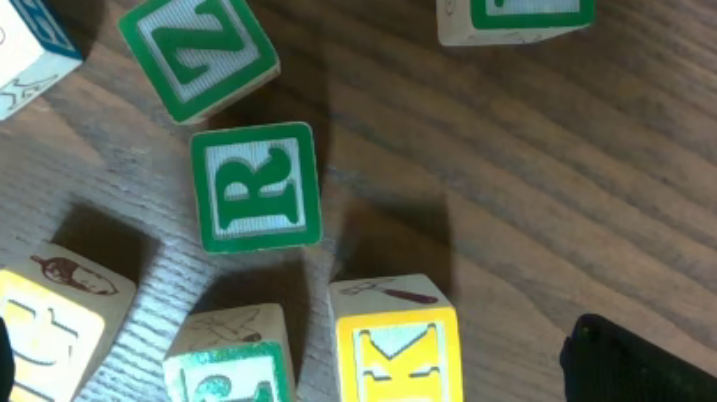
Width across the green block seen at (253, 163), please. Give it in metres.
0.029 m.
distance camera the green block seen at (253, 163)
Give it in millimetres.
138 mm.
